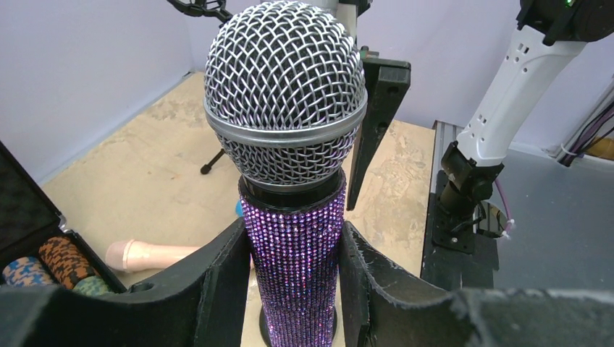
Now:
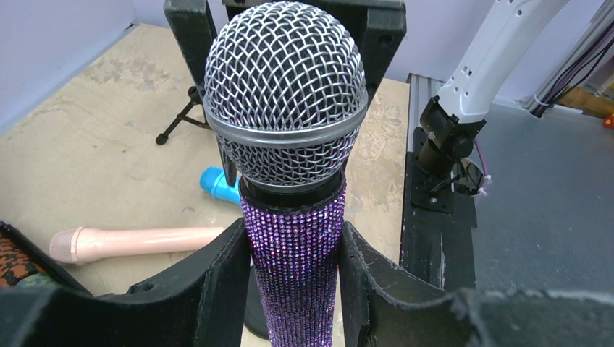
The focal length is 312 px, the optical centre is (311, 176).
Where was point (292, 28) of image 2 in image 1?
moved
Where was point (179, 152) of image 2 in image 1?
[219, 182]
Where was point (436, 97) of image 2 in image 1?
[456, 142]
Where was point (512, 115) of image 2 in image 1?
[539, 163]
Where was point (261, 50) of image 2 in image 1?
moved
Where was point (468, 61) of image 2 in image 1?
[482, 111]
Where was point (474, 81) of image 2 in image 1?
[489, 128]
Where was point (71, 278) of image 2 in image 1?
[119, 283]
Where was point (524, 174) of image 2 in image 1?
[550, 221]
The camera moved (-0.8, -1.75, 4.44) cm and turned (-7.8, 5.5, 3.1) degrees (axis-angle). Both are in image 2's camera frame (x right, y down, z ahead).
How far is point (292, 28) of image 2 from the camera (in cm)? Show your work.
Match in image 1: it moved, so can't triangulate
Depth ≈ 7.7 cm
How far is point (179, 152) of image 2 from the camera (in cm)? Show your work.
Match in image 1: (219, 182)
Lens distortion: small
Corrected for the turn = (219, 182) rotated by (7.8, -5.5, -3.1) degrees = (184, 145)
Parallax in y = 145 − 152 = -7 px, too small to triangulate
Depth ≈ 55.1 cm
